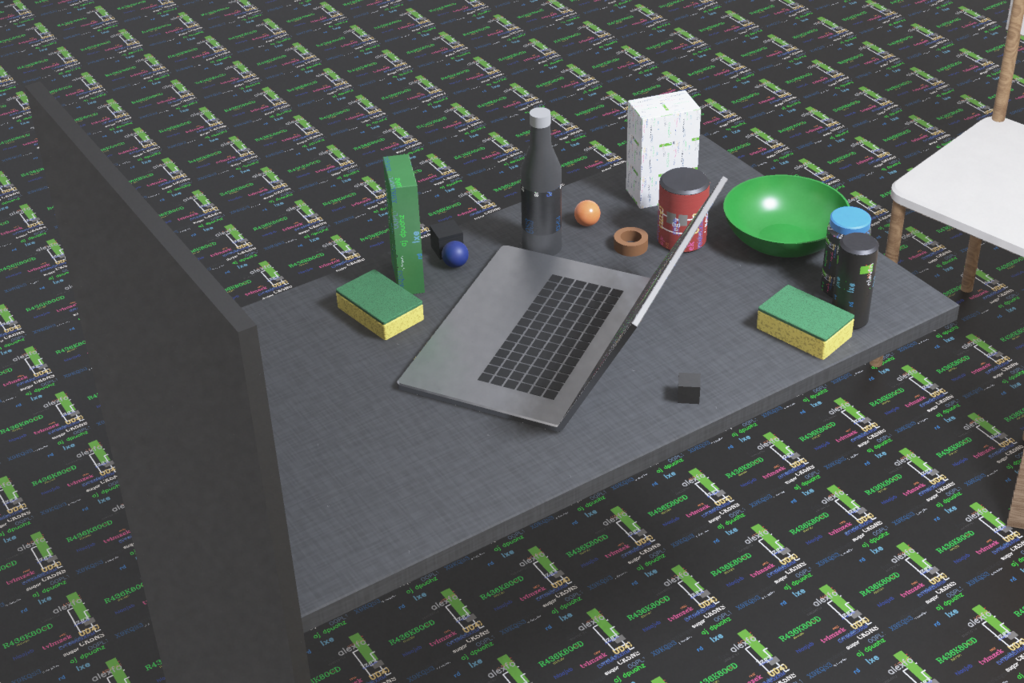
### In this image, which is closer: pixel 282,658 or the laptop at 537,333?
pixel 282,658

### Pixel 90,608 is how far from the bottle at 541,189 in m?
1.33

### Give me the range from the camera to the bowl at 782,213. Answer in m.
2.46

### How do the box at 404,222 and pixel 854,678 compare, which is closer to the camera?
box at 404,222

### From this vantage point, how far off is pixel 764,528 in m?
3.16

### Where along the depth axis is pixel 652,280, counting from the camera in m?
2.18

### distance camera the bottle at 541,189
Answer in m.
2.32

